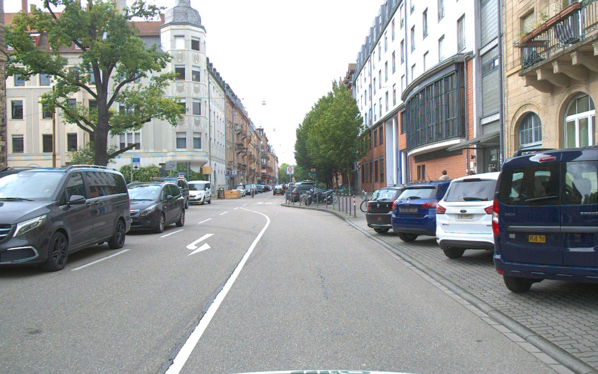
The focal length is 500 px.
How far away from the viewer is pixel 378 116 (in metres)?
53.4

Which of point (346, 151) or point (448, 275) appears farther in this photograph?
point (346, 151)

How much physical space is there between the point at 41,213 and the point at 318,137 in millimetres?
44488

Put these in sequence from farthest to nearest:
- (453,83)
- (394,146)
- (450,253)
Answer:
(394,146) > (453,83) > (450,253)

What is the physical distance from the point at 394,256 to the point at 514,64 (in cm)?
1345

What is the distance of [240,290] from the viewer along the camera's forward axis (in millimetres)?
7292

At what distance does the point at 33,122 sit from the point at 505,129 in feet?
173

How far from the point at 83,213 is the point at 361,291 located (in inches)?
239

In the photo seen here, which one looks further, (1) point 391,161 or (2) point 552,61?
(1) point 391,161

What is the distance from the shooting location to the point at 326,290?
23.8 ft

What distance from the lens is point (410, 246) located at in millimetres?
11742

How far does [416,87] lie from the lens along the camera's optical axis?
32159mm

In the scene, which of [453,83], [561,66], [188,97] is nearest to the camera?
[561,66]

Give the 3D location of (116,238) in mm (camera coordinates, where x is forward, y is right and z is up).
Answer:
(12107, -4500, -1260)

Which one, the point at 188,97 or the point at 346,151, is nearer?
the point at 346,151

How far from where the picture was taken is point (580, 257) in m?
5.59

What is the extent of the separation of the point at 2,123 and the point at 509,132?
21.8m

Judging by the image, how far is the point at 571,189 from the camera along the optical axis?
6747 mm

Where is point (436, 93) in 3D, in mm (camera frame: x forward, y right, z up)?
(29024, 7640, 5007)

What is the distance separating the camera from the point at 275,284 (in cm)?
770

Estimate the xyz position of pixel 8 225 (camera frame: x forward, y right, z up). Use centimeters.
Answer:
(832, -489, -66)

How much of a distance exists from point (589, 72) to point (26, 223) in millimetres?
14818

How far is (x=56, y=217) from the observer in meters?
9.05
